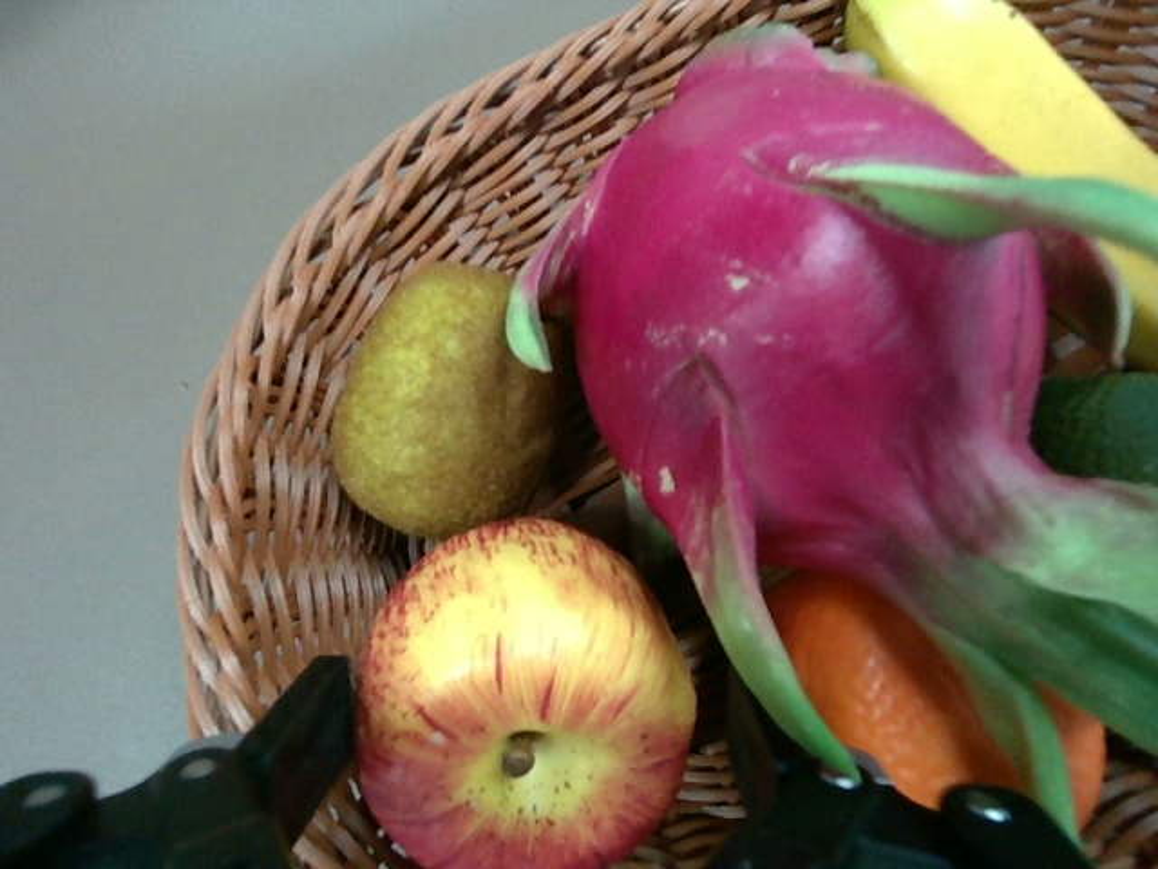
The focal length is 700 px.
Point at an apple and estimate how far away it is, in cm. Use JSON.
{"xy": [529, 696], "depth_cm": 12.5}
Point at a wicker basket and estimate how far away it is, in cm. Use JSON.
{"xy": [286, 571], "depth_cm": 16.1}
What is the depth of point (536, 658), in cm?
12.4
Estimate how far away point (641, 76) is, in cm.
18.4
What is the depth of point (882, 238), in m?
0.113
